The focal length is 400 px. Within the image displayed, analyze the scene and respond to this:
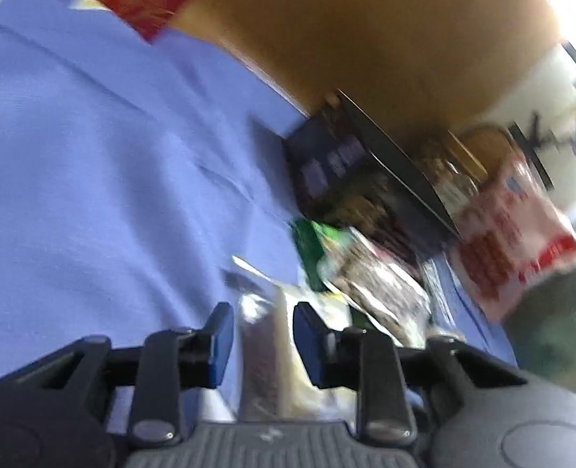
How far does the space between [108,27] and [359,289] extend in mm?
276

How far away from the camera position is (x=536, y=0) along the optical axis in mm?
382

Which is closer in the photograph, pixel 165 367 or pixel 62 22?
pixel 165 367

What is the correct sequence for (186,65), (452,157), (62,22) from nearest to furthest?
(62,22) < (186,65) < (452,157)

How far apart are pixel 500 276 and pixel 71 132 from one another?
631mm

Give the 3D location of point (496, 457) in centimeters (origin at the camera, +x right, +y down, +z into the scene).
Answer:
(3.5, 3.7, 5.1)

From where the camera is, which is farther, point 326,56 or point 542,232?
point 542,232

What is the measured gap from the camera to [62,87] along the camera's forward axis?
18.9cm

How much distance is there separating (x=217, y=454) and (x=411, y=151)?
577 mm

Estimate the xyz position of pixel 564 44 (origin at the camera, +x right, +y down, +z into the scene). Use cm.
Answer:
(42.1, -27.8, 43.7)

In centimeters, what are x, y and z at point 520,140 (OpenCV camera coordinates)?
(39.8, -15.5, 57.8)

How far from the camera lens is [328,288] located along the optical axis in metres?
0.27

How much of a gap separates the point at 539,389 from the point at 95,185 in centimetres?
19.4

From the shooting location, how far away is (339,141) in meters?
0.34

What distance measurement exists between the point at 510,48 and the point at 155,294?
1.743 ft

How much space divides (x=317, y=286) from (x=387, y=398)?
208 millimetres

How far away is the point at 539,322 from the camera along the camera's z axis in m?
0.69

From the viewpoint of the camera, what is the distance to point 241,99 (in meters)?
0.37

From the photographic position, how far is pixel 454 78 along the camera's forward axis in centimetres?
47.6

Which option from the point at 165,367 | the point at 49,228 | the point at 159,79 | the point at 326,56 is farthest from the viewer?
the point at 326,56

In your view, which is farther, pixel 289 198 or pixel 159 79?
pixel 289 198

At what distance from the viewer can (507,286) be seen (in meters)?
0.59

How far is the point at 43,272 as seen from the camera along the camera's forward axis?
0.14 metres
